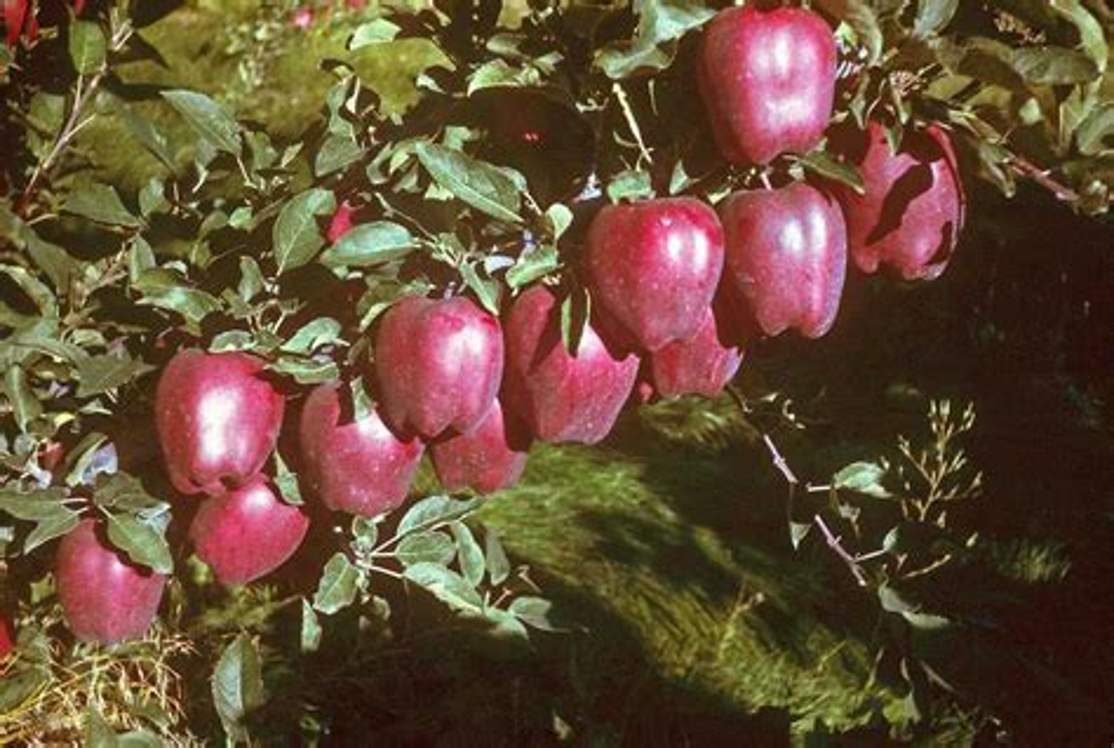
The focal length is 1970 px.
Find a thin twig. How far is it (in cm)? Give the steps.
Position in the image: (842, 551)
Endpoints: (814, 516), (866, 584)
Apparent size = sqrt((866 - 814)**2 + (584 - 516)**2) = 86 px
True size ~ 5.2 cm
Distance from the camera = focal length * true size / apparent size = 1970 * 5.2 / 86 = 119.1 cm
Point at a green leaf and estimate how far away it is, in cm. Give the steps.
Position in the image: (473, 182)
Endpoints: (417, 147), (518, 208)
Apparent size = sqrt((518 - 417)**2 + (208 - 147)**2) = 118 px
True size ~ 6.0 cm
Distance from the camera = focal length * true size / apparent size = 1970 * 6.0 / 118 = 100.2 cm
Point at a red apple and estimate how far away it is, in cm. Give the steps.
Position in the image: (562, 375)
Endpoints: (515, 302), (605, 436)
Apparent size = sqrt((605 - 515)**2 + (436 - 302)**2) = 161 px
True size ~ 8.3 cm
Distance from the camera = focal length * true size / apparent size = 1970 * 8.3 / 161 = 101.6 cm
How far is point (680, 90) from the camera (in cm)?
102.5
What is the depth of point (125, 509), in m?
1.09
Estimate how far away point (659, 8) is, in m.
0.95
